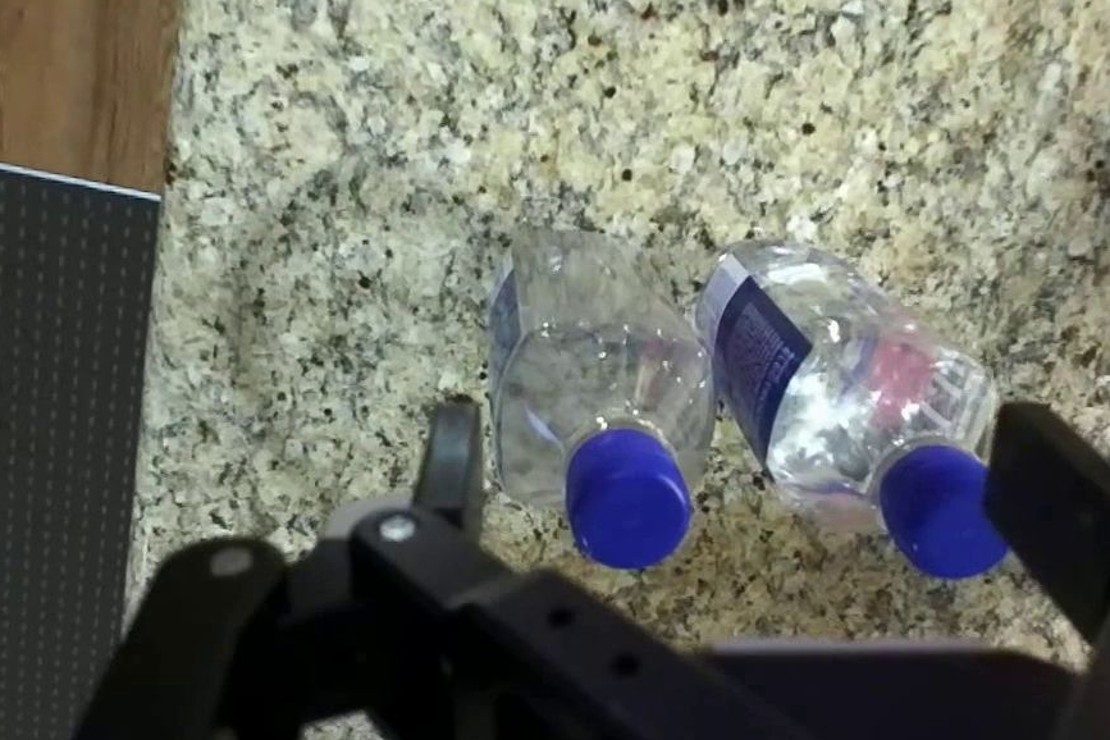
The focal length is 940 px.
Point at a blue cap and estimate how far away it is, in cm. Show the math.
Location: (626, 485)
Endpoints: (628, 429), (628, 569)
Span in pixels = 569 - 429 = 140 px
Actual span ~ 3.4 cm
Distance = focal length * actual span / span in pixels = 940 * 3.4 / 140 = 22.8 cm
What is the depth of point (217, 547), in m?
0.11
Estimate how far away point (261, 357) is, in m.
0.39
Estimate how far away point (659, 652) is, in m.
0.09
